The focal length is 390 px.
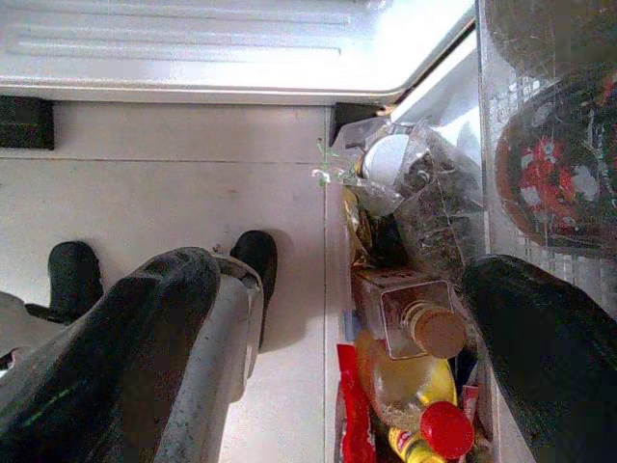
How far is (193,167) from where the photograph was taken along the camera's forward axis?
23.78 inches

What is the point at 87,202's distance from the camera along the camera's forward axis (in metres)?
0.594

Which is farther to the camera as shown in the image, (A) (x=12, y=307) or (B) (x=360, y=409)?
(A) (x=12, y=307)

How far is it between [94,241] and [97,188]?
8.2 cm

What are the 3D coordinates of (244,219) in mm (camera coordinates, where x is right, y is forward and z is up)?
(-103, 616, 13)

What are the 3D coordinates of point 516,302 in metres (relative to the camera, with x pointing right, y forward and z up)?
(0.043, 0.080, -0.015)

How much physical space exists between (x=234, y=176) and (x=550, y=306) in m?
0.571

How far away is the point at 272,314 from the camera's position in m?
0.631

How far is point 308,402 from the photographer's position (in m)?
0.640

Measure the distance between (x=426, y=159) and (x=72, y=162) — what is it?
0.525 metres

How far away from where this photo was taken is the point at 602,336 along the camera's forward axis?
0.063m

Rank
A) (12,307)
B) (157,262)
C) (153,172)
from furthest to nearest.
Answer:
1. (153,172)
2. (12,307)
3. (157,262)

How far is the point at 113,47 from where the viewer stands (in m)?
0.494

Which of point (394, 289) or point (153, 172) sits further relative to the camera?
point (153, 172)

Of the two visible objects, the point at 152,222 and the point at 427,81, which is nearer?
the point at 427,81

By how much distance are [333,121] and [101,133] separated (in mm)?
354

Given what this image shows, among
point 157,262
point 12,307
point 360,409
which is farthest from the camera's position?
point 12,307

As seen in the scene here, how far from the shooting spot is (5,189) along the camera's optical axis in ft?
1.917

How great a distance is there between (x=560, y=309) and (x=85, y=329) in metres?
0.082

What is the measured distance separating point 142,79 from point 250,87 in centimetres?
14.1

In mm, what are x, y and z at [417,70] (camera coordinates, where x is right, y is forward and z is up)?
(130, 466, 188)

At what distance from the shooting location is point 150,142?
59.6cm

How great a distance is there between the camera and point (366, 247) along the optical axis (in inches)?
15.86
